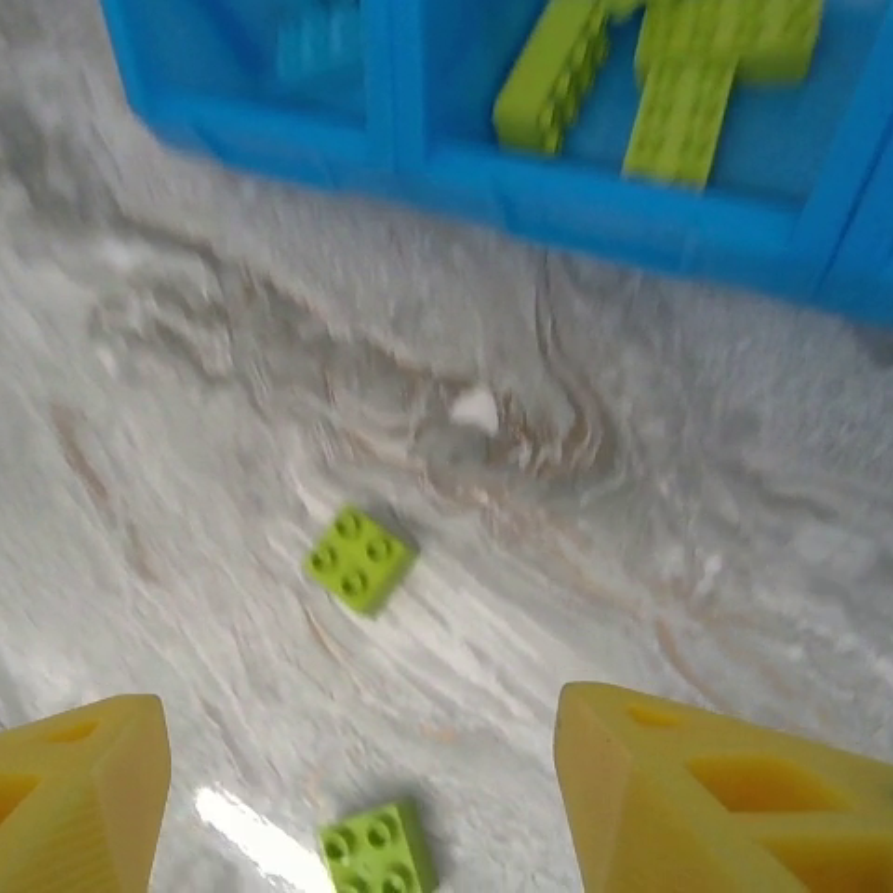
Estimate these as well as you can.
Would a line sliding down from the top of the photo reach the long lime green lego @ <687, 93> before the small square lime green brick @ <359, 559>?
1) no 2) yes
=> 2)
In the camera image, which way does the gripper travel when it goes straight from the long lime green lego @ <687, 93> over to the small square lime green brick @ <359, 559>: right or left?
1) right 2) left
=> 2)
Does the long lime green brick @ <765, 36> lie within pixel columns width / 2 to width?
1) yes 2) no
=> 1)
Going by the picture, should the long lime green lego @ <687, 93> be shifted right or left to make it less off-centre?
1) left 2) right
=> 1)
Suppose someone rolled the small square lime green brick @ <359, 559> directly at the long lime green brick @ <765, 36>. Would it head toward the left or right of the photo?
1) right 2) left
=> 1)
